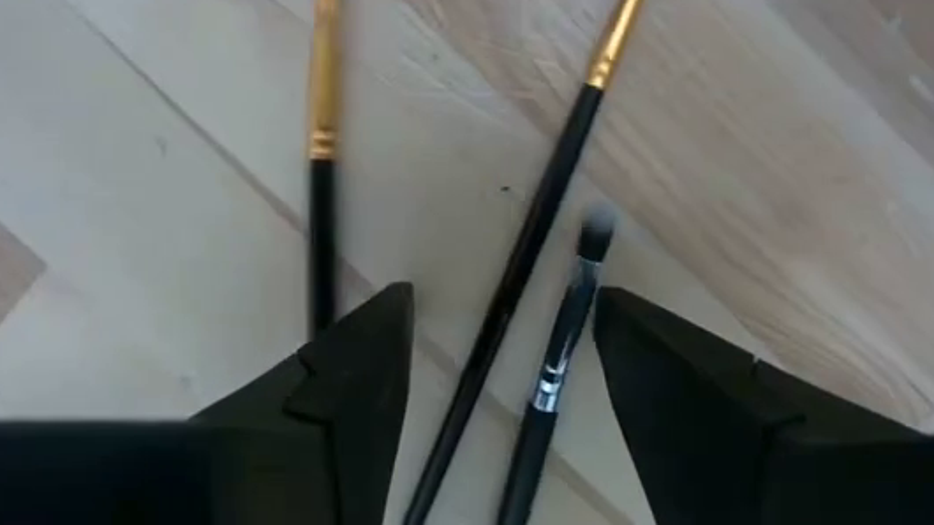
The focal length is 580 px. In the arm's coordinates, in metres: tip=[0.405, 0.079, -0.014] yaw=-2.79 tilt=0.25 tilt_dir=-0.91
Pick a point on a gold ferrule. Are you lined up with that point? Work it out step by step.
Gold ferrule: at (622, 22)
Going straight down, the gripper lands at: (509, 308)
Gap right in the image ~ 0.019 m
Gap up in the image ~ 0.053 m
Image right, in the arm's axes = (cos(yaw), sin(yaw)) = (cos(-2.79), sin(-2.79)) = (-0.939, -0.344)
Image up, in the arm's axes = (-sin(yaw), cos(yaw)) = (0.344, -0.939)
Move = gap right * image right + gap up * image up = 0.019 * (-0.939, -0.344) + 0.053 * (0.344, -0.939) = (0.000, -0.056) m
Target = tip + move = (0.405, 0.079) + (0.000, -0.056) = (0.405, 0.023) m
Length of the move = sqrt(0.000**2 + (-0.056)**2) = 0.056 m
Lined up (within 0.02 m)? 0.056 >= 0.02, so no
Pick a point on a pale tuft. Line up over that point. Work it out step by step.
Pale tuft: at (598, 221)
Going straight down, the gripper lands at: (509, 308)
Gap right in the image ~ 0.016 m
Gap up in the image ~ 0.017 m
Image right, in the arm's axes = (cos(yaw), sin(yaw)) = (cos(-2.79), sin(-2.79)) = (-0.939, -0.344)
Image up, in the arm's axes = (-sin(yaw), cos(yaw)) = (0.344, -0.939)
Move = gap right * image right + gap up * image up = 0.016 * (-0.939, -0.344) + 0.017 * (0.344, -0.939) = (-0.009, -0.021) m
Target = tip + move = (0.405, 0.079) + (-0.009, -0.021) = (0.396, 0.058) m
Length of the move = sqrt((-0.009)**2 + (-0.021)**2) = 0.023 m
Lined up before the move (within 0.02 m)? 0.023 >= 0.02, so no
